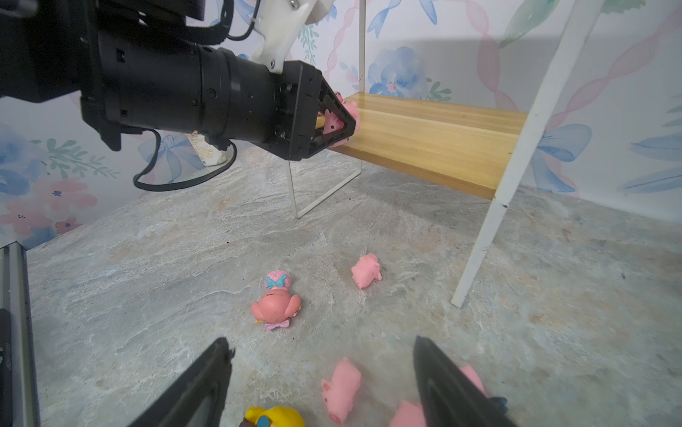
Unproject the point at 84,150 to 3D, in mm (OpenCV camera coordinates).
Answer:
(-548, -125, 476)

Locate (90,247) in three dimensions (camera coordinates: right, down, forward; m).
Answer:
(-0.466, 0.059, 0.415)

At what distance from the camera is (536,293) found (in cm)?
31.7

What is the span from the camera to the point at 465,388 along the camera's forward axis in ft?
0.226

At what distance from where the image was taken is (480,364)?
258mm

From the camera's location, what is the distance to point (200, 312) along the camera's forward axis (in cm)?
31.0

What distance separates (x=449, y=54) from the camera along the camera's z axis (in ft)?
1.630

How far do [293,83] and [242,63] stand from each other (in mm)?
37

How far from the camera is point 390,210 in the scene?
0.453m

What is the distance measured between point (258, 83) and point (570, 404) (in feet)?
1.224

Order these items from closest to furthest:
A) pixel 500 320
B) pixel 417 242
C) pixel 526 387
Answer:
pixel 526 387 < pixel 500 320 < pixel 417 242

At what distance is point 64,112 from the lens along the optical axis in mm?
438

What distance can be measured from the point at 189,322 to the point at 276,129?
26.5cm

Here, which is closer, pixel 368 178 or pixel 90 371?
pixel 90 371

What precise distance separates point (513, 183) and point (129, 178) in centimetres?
74.4

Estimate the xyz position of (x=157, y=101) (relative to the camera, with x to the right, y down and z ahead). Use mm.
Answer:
(-111, -63, 138)

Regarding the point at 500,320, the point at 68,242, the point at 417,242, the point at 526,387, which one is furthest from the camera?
the point at 68,242

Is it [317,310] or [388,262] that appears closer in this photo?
[317,310]

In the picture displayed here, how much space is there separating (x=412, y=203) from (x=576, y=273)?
237mm

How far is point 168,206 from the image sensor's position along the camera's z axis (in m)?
0.502

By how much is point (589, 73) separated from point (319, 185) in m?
0.479

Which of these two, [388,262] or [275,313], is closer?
[275,313]

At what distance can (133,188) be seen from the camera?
0.566 m
